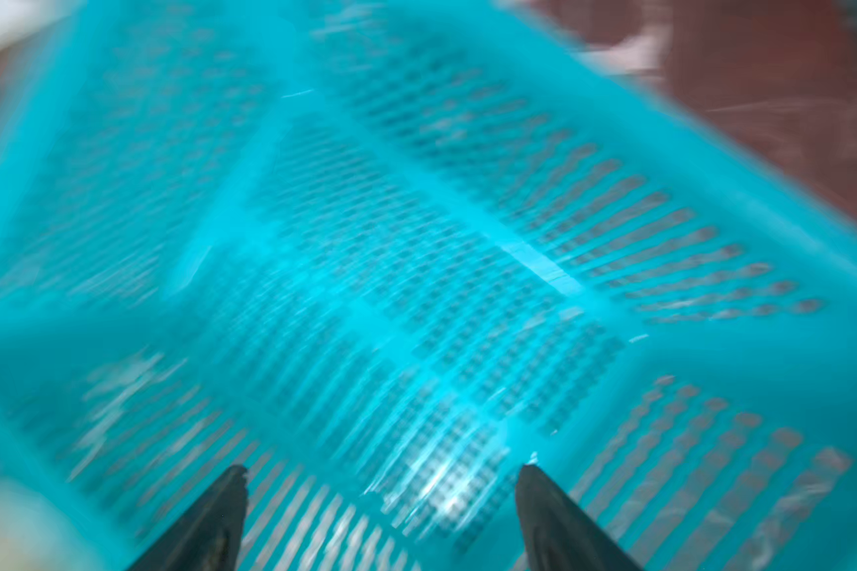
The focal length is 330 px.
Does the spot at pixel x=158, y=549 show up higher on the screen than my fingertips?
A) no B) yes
A) no
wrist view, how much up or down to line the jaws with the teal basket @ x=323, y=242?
Up: 1.2cm.
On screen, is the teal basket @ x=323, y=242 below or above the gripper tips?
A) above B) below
A) above
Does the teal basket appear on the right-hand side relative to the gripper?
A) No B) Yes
A) No
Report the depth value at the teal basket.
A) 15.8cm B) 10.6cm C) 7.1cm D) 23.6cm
D) 23.6cm
